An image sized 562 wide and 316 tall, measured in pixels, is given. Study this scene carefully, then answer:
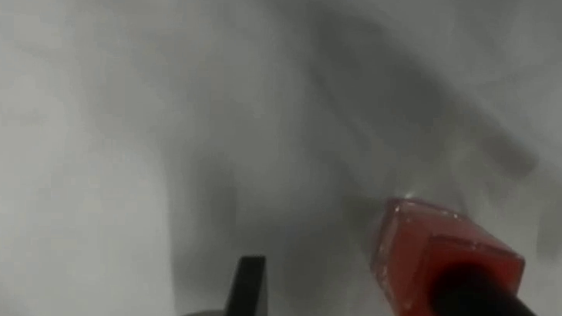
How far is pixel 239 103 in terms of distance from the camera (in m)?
0.17

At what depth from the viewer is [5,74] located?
171 millimetres

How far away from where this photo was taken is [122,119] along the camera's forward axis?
173mm

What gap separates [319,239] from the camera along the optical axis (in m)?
0.18

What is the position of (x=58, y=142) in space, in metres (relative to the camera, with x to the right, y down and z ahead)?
(-0.066, -0.004, 0.174)

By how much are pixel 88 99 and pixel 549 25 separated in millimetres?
140

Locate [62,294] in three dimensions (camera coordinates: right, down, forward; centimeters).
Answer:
(-6.9, 4.3, 18.0)

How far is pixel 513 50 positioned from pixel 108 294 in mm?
147

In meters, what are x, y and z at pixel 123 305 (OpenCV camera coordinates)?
(-0.050, 0.047, 0.181)

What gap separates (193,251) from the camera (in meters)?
0.18

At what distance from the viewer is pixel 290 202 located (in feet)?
0.58

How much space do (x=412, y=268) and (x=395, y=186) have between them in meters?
0.04

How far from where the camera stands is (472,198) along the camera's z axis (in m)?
0.18

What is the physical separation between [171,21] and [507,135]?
0.354 ft

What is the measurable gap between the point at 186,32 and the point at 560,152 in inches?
4.79

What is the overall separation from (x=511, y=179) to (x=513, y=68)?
3.5 cm

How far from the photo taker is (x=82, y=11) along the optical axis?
16.9 centimetres

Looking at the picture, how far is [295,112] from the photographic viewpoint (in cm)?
17.4
